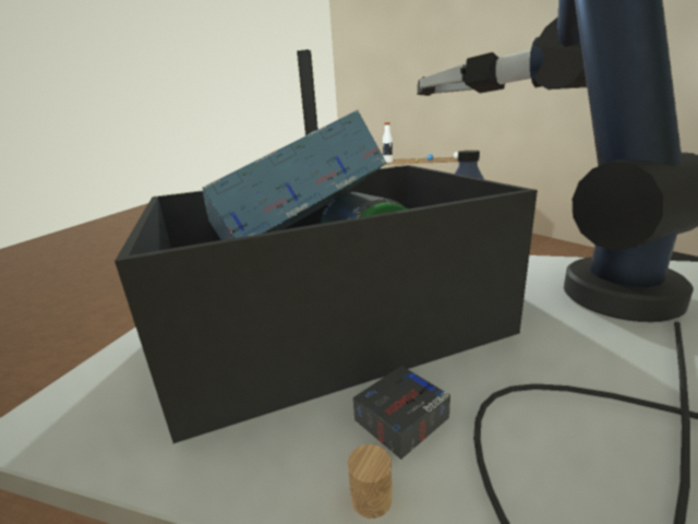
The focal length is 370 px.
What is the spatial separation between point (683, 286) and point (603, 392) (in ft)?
0.732

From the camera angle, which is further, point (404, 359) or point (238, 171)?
point (404, 359)

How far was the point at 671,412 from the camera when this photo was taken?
0.317 meters

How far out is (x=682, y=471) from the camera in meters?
0.264

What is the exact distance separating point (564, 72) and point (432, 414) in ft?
1.839

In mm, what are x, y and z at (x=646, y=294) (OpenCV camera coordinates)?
(349, 38, 438)

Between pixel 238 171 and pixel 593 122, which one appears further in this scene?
pixel 593 122

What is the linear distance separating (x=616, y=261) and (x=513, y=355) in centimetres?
19.1

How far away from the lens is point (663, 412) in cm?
31.9

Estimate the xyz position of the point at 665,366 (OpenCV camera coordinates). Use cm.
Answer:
(31.6, 10.4, 37.2)

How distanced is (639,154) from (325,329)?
40.0cm

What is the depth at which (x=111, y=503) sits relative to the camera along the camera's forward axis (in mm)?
276

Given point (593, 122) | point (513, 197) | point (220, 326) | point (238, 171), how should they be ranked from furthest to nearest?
point (593, 122)
point (513, 197)
point (238, 171)
point (220, 326)

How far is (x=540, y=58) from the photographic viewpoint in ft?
1.978

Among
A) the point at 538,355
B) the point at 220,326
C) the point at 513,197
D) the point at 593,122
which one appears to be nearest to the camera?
the point at 220,326

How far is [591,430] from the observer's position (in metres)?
0.307

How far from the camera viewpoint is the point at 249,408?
0.338m

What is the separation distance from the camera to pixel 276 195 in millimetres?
340

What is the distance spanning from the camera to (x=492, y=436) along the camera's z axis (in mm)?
308

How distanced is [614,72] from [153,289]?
52.1cm

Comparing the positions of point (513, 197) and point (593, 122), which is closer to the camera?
point (513, 197)

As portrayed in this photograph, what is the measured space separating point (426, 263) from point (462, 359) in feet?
0.404

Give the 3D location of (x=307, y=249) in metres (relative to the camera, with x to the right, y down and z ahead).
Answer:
(-0.035, -0.010, 0.308)
